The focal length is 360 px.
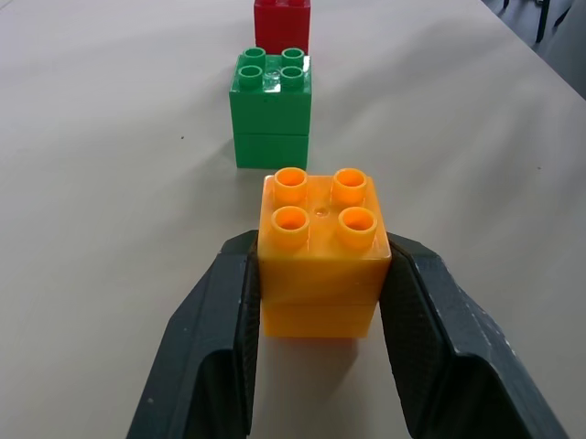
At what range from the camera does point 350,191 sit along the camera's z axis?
9.1 centimetres

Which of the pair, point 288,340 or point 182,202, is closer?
point 288,340

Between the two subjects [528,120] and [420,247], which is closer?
[420,247]

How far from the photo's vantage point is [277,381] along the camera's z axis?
93 millimetres

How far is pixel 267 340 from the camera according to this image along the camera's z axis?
0.10 meters

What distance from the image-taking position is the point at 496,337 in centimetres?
6.2

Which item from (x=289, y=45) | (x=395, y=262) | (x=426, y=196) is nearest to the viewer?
(x=395, y=262)

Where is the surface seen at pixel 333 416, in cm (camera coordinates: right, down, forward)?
(1.0, 4.9, 8.9)

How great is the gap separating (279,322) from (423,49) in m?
0.22

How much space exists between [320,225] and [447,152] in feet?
0.36

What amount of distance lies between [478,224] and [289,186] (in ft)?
0.28

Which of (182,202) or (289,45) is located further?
(289,45)

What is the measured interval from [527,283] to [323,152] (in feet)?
0.32

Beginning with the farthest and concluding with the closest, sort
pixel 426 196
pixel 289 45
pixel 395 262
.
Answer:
pixel 289 45 > pixel 426 196 > pixel 395 262

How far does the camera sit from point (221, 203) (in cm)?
14.9

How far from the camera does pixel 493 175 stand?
0.517 feet

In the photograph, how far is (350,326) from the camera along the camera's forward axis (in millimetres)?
97

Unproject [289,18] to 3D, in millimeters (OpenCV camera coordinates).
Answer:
(-2, -110, 195)

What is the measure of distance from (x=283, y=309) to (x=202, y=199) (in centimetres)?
7.0

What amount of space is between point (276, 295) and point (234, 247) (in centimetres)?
1.8

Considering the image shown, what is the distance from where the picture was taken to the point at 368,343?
3.76 inches

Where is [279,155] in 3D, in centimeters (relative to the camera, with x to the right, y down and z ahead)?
(-0.6, -2.8, 15.9)

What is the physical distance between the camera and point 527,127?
0.18m
